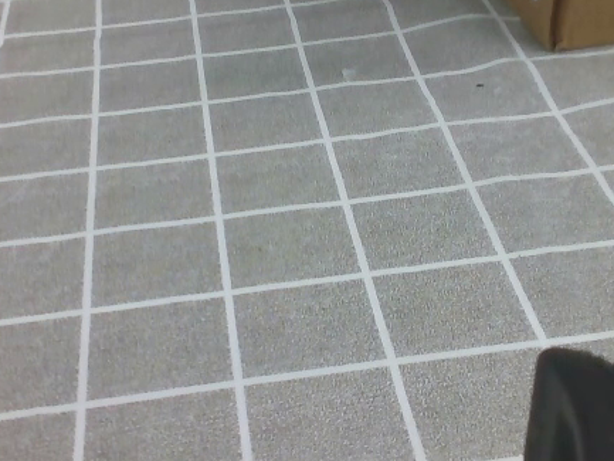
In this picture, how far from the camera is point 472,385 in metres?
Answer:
0.26
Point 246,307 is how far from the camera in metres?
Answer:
0.29
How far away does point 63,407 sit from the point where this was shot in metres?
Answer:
0.26
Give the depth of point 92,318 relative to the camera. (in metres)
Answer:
0.29
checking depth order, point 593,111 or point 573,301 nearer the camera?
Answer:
point 573,301
